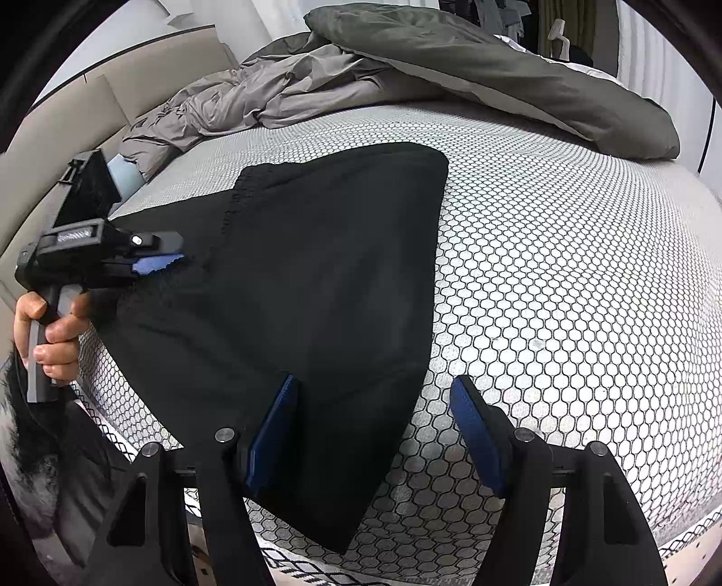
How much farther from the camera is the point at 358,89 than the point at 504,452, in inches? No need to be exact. 18 inches.
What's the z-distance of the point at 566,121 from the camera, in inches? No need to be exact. 12 inches.
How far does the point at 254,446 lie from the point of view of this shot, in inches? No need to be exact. 3 inches.
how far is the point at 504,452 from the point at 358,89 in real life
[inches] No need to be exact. 29 inches.
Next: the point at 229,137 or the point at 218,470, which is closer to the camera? The point at 218,470.
